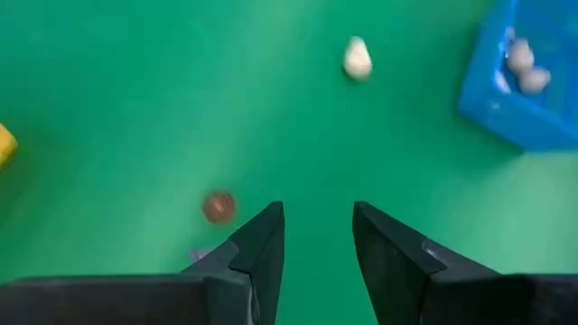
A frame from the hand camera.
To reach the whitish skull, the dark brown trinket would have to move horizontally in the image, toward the right.
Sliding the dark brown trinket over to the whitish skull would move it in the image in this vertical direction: up.
